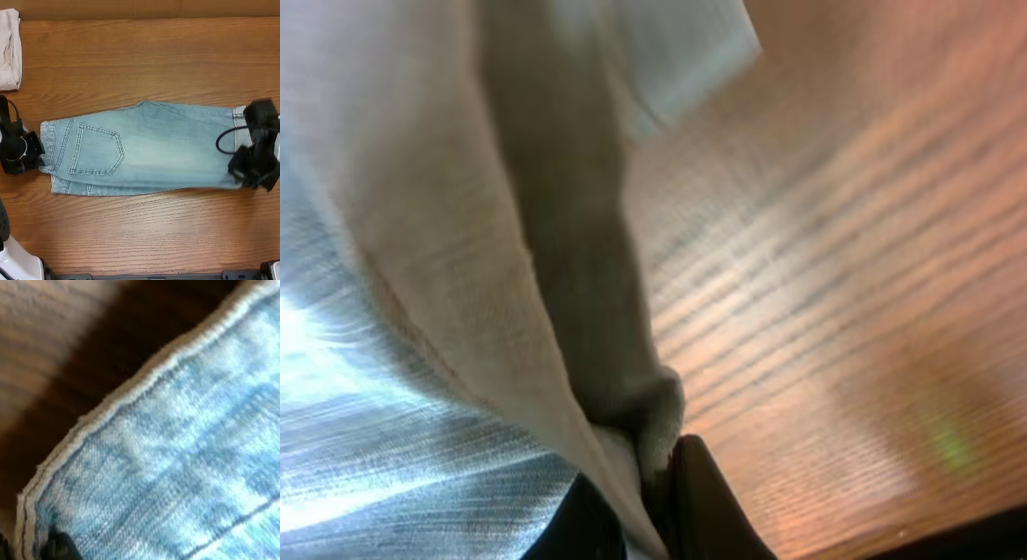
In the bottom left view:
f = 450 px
Is the stitched hem located at (163,421) nearer than 20 centimeters to the camera or not? Write 1 for yes and 0 for no.
1

Is pixel (120,552) nearer than 20 centimeters to the camera or not? Write 1 for yes and 0 for no.
1

Is pixel (54,515) nearer than 7 centimeters to the camera or not? Write 1 for yes and 0 for no.
0

Is pixel (158,538) nearer than 4 centimeters to the camera or not? Write 1 for yes and 0 for no.
0

